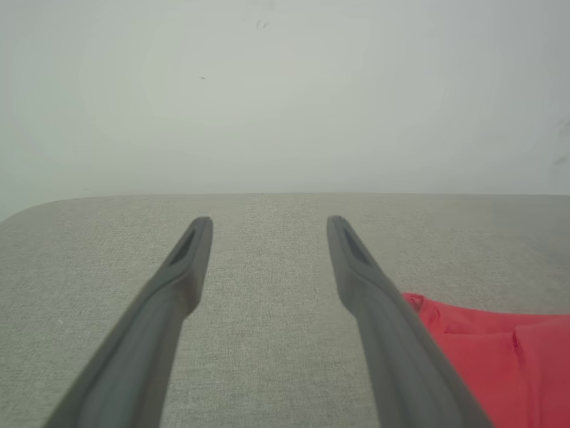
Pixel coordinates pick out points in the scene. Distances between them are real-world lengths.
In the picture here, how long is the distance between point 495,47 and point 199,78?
1.904ft

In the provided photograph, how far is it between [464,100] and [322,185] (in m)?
0.345

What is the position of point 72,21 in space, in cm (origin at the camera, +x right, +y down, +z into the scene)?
(-36.3, -33.0, 46.5)

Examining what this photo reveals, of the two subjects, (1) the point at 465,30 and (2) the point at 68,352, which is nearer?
(2) the point at 68,352

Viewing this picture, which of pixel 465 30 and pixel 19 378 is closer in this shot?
pixel 19 378

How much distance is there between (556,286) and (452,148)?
42.9 centimetres

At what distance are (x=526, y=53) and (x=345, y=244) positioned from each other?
29.52 inches

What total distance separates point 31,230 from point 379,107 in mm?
616

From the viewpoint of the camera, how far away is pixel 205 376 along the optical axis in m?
0.209

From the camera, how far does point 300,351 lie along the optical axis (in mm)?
229

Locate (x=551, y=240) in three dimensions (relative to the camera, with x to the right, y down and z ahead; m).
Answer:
(0.352, 0.035, 0.380)

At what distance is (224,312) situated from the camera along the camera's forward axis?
256mm

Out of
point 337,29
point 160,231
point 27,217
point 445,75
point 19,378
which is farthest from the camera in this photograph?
point 445,75

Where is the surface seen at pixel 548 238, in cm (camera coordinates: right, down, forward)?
(35.3, 3.3, 38.5)

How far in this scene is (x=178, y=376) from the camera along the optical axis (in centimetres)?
20.8

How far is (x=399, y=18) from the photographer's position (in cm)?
51.4

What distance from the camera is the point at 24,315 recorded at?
0.244m

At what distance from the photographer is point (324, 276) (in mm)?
299

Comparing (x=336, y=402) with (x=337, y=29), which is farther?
(x=337, y=29)

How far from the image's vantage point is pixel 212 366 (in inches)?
8.49

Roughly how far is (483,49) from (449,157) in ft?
0.733

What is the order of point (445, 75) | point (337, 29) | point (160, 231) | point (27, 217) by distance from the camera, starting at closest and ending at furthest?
point (160, 231) < point (27, 217) < point (337, 29) < point (445, 75)

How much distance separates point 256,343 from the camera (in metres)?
0.233
